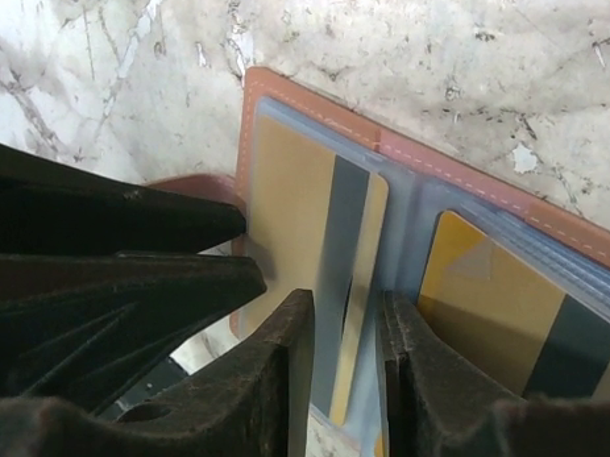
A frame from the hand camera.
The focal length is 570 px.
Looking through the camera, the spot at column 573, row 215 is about 11 cm away.
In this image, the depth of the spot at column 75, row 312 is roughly 16 cm.
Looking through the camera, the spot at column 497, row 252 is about 12 cm away.
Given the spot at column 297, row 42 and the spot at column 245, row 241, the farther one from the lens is the spot at column 245, row 241.
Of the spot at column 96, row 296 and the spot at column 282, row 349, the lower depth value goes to the spot at column 282, row 349.
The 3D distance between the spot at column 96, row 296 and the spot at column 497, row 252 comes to 10 cm.
